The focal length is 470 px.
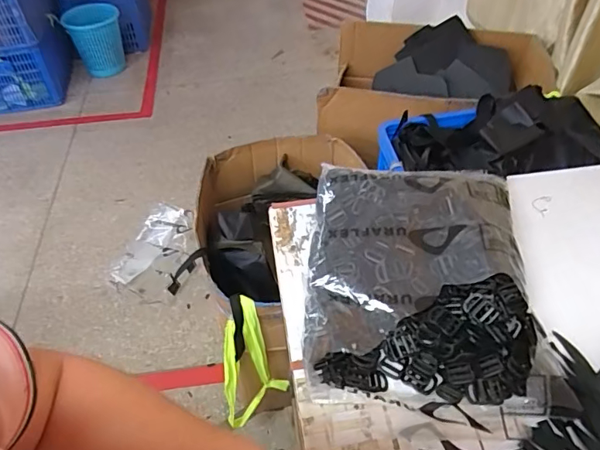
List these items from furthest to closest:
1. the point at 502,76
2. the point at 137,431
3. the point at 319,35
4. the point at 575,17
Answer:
the point at 319,35 → the point at 502,76 → the point at 575,17 → the point at 137,431

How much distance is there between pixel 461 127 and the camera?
3.590ft

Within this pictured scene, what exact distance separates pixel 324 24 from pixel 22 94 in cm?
155.9

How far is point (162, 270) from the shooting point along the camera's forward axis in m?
1.484

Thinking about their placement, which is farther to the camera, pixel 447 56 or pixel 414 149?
pixel 447 56

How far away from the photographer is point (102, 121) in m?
2.084

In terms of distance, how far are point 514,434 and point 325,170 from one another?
1.308 ft

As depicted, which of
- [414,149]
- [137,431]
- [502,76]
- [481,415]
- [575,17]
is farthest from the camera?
[502,76]

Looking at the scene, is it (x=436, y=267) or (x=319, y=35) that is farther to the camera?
(x=319, y=35)

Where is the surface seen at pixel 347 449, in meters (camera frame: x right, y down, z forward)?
(0.047, 0.226, 0.462)

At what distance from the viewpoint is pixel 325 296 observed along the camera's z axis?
1.816ft

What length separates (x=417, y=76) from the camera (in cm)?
146.7

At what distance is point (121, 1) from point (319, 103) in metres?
1.487

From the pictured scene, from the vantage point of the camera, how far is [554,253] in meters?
0.634

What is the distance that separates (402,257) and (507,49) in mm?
1052

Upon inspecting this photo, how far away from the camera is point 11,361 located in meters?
0.310

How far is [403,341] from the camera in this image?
531 mm

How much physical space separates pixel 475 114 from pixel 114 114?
64.78 inches

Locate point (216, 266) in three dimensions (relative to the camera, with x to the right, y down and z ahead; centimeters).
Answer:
(-20.4, 10.1, 112.4)

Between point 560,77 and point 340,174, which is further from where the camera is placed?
point 560,77

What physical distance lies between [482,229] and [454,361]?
165 mm

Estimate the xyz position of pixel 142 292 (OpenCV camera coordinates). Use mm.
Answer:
(-496, 213, 1441)

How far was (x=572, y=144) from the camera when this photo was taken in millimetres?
995
